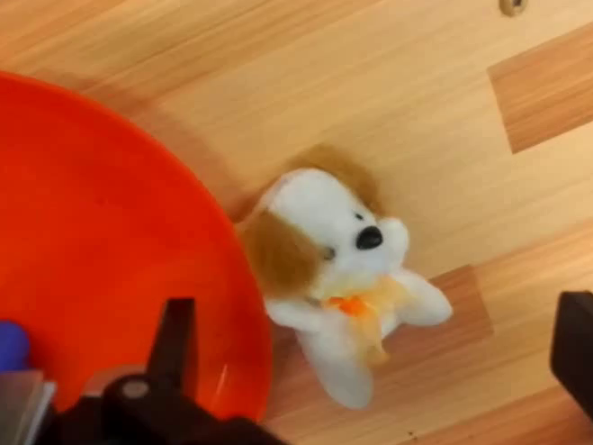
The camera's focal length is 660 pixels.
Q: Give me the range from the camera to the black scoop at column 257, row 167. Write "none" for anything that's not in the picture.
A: none
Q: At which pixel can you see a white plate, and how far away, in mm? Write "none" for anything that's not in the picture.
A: none
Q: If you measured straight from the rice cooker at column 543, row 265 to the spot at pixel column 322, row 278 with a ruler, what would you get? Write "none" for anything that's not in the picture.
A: none
Q: Locate the plate with one point. Write "none" for anything that's not in the picture.
A: column 5, row 173
